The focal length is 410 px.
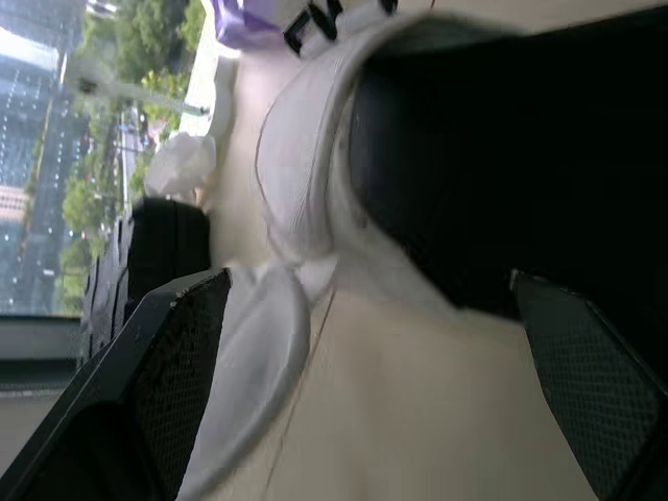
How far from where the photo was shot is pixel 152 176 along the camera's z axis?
40.7 centimetres

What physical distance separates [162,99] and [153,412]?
43.6 centimetres

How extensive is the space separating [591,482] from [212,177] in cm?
40.6

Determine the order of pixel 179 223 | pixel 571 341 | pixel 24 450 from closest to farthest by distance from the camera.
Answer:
1. pixel 24 450
2. pixel 571 341
3. pixel 179 223

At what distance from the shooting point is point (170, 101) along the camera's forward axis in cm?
42.8

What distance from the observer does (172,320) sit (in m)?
0.066

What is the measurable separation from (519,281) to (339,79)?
67 mm

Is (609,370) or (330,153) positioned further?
(330,153)

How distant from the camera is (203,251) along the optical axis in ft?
1.277

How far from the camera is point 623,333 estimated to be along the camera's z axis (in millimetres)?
66

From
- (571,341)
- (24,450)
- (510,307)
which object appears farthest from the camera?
(510,307)

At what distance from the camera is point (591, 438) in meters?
0.069

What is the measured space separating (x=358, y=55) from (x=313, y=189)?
0.037 m

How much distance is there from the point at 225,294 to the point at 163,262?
29.2cm

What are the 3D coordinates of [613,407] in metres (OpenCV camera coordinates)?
(0.043, 0.025, 0.064)

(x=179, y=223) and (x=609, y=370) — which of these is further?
(x=179, y=223)

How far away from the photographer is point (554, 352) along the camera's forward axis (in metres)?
0.081

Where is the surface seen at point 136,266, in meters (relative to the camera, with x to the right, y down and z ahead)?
(-0.168, 0.013, 0.340)

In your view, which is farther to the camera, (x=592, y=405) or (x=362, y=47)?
(x=362, y=47)

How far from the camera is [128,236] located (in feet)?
1.173

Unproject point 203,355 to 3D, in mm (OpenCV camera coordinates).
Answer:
(-26, 20, 80)

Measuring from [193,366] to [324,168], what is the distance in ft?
0.199

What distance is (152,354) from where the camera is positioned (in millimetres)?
60
